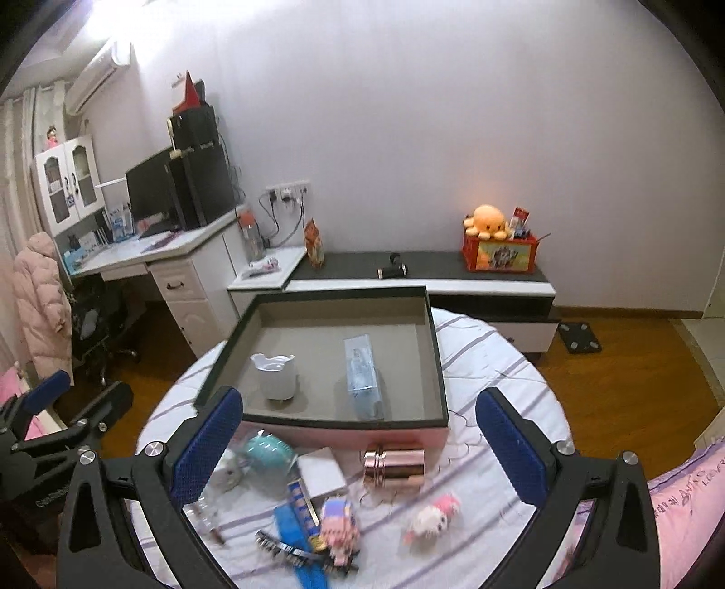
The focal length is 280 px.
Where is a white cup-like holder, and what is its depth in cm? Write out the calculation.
Pixel: (274, 374)
Edge pixels: (258, 378), (297, 378)
Span in pixels = 297 - 258 = 39 px
Physical span ~ 4.6 cm
Distance from the camera = focal length * physical span / span in pixels = 280 * 4.6 / 39 = 33.0 cm
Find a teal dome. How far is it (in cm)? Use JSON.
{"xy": [268, 455], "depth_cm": 23.0}
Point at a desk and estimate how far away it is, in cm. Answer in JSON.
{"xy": [136, 247], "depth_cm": 113.7}
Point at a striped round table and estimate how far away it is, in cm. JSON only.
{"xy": [499, 363], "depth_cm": 33.7}
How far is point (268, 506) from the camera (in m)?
0.221
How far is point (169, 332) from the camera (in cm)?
170.6
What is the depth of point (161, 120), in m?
1.051
